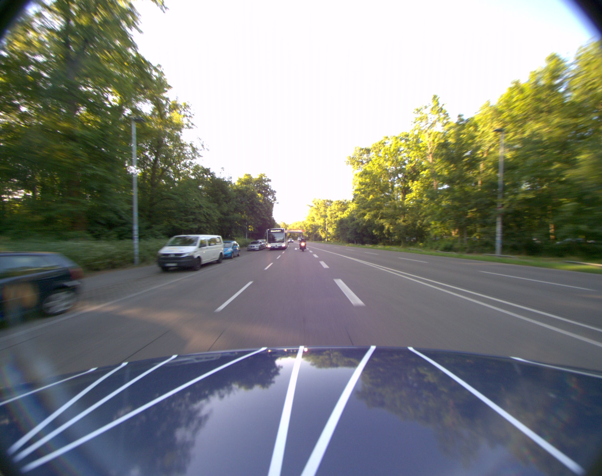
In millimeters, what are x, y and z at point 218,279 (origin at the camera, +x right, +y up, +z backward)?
(-3691, -1693, -9288)

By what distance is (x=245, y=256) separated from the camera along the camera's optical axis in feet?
69.2

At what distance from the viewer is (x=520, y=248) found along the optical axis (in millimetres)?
15958

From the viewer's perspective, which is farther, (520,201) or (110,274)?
(520,201)

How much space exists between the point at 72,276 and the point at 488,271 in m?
14.0

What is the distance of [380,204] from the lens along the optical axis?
104 ft

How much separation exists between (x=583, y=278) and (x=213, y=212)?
25.5 meters

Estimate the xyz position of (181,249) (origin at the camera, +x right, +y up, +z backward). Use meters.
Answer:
(-6.23, -0.46, -10.88)

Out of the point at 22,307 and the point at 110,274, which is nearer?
the point at 22,307

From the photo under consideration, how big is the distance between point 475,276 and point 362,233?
110ft

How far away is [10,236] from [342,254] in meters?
19.8

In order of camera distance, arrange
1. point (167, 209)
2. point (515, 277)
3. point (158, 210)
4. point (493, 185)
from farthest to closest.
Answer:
point (167, 209) > point (158, 210) > point (493, 185) > point (515, 277)

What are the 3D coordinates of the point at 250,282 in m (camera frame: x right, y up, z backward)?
(-2.05, -1.67, -8.31)

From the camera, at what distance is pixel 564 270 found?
27.3 feet

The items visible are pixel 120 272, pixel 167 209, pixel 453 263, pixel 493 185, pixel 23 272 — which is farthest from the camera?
pixel 167 209

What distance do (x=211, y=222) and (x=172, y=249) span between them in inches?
492

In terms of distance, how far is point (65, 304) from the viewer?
4842 millimetres

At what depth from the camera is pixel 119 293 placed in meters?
7.11

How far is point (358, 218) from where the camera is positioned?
38.8 metres

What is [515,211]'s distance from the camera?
535 inches

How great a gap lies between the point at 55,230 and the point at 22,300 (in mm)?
11108

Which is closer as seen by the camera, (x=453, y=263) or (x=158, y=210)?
(x=453, y=263)

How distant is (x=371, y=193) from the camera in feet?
108
